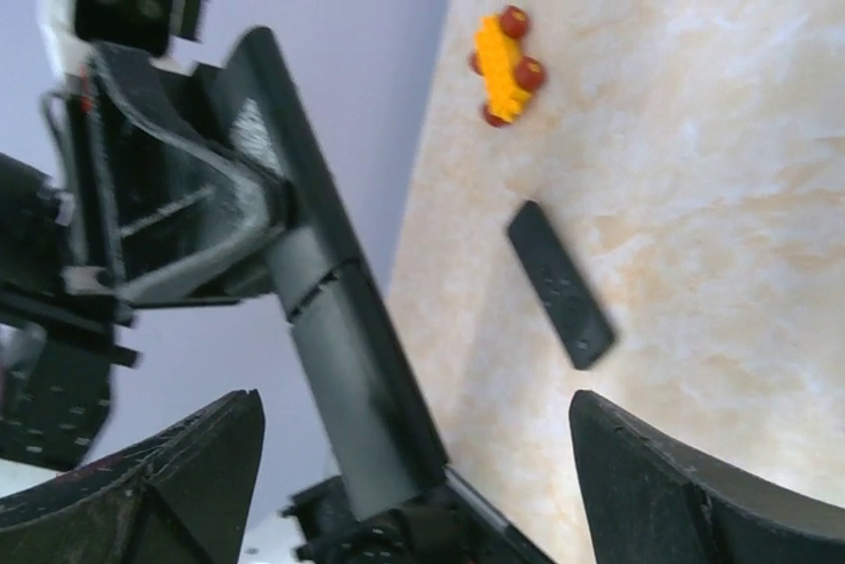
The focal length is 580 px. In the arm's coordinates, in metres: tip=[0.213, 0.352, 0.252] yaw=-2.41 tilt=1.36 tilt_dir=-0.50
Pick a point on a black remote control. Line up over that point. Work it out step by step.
Black remote control: pixel (574, 311)
Going straight down, the gripper lands at: (412, 402)
Error right in the image ~ -0.149 m, ignoring height (the point only appears right of the landing spot because of the viewpoint)
Error up in the image ~ 0.107 m
Image right, in the arm's axes = (cos(yaw), sin(yaw)) = (cos(-2.41), sin(-2.41)) = (-0.744, -0.668)
Image up, in the arm's axes = (-sin(yaw), cos(yaw)) = (0.668, -0.744)
Move = error right * image right + error up * image up = -0.149 * (-0.744, -0.668) + 0.107 * (0.668, -0.744) = (0.182, 0.020) m
Target = tip + move = (0.213, 0.352) + (0.182, 0.020) = (0.395, 0.372) m
Length of the move = sqrt(0.182**2 + 0.020**2) = 0.183 m
Lined up before the move (within 0.02 m)? 0.183 >= 0.02, so no
